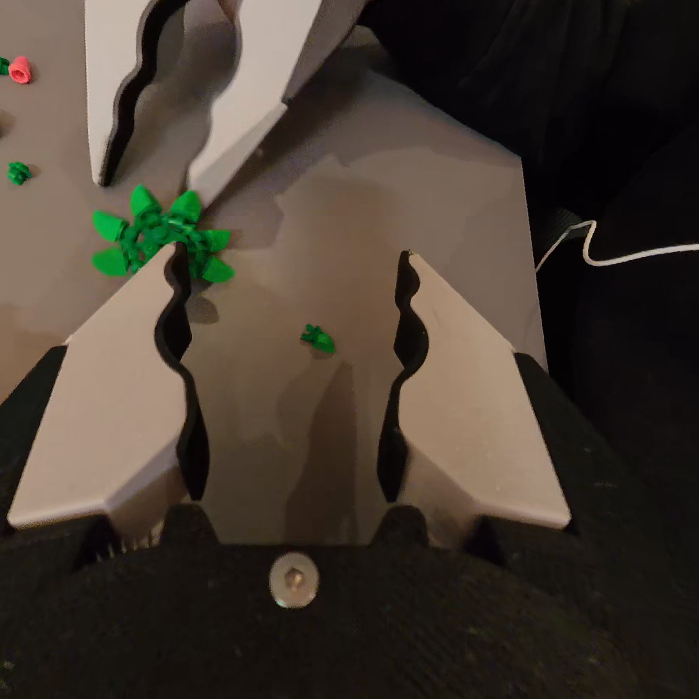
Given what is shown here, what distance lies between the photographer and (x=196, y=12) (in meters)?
0.207

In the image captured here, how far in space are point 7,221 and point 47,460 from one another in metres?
0.125

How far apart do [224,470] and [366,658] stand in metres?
0.110

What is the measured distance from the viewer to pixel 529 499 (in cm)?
7.0

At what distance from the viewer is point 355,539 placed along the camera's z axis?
163 millimetres

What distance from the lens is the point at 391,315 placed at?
0.658 ft

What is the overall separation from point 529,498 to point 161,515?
0.057 metres

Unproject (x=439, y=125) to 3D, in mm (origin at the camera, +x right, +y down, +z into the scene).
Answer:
(57, -145, 262)

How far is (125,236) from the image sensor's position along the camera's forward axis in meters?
0.136

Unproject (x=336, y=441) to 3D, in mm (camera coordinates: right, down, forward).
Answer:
(-6, 34, 170)

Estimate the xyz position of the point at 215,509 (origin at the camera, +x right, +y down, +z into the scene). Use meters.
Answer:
(-0.046, 0.052, 0.145)

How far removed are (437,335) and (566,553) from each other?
0.151 feet

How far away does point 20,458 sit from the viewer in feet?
0.214

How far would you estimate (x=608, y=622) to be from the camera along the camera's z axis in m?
0.059

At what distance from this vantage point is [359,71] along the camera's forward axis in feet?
0.808

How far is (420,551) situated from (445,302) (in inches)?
2.53

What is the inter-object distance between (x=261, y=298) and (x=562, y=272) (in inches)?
6.86

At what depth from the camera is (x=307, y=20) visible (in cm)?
12.9
